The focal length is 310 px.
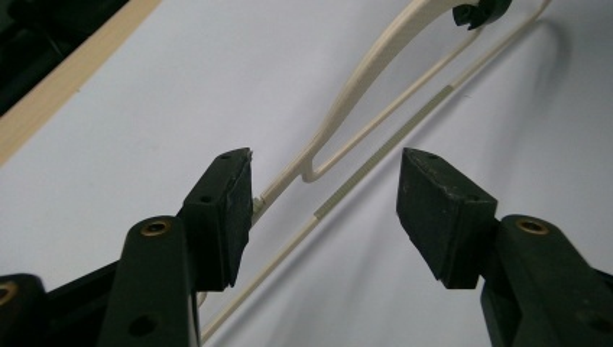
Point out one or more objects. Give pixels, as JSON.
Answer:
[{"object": "hanger", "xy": [386, 149]}]

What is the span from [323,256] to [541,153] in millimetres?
174

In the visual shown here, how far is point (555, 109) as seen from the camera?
0.790 feet

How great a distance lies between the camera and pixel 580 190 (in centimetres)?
20.9

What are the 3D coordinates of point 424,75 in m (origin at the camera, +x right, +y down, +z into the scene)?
(0.103, -0.086, 0.274)

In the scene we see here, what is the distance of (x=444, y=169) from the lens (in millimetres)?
92

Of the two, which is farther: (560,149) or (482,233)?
(560,149)

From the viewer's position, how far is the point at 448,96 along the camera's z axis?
0.857 feet

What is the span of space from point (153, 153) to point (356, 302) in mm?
212

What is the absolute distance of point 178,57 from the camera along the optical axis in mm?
339

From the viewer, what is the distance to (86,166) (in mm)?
286

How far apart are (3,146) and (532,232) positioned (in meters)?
0.47

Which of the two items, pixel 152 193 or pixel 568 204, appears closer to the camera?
pixel 568 204

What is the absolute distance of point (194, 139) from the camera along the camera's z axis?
0.28 meters

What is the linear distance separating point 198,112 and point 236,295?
0.17m

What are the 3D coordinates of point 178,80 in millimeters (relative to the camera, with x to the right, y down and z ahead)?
(-132, -96, 321)

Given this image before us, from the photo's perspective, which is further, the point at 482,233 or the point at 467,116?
the point at 467,116

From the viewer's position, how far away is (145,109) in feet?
1.01
